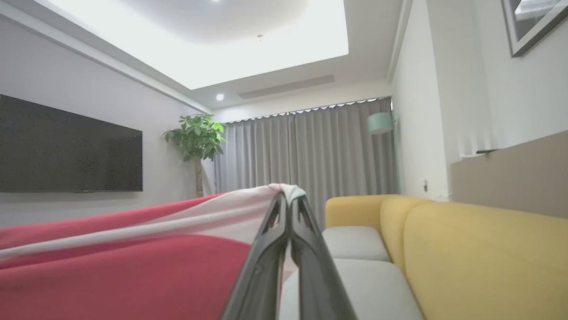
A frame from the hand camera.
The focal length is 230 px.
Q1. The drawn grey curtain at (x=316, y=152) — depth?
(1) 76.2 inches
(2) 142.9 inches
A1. 2

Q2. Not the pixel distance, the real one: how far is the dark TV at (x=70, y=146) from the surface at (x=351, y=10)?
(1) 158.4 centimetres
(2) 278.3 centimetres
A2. 2

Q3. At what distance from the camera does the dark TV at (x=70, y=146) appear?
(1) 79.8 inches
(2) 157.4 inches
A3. 1

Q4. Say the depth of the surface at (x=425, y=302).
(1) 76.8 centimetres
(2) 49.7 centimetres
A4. 1

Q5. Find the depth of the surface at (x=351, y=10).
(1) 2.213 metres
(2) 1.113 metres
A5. 1

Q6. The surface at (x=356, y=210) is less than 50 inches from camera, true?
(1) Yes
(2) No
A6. 2

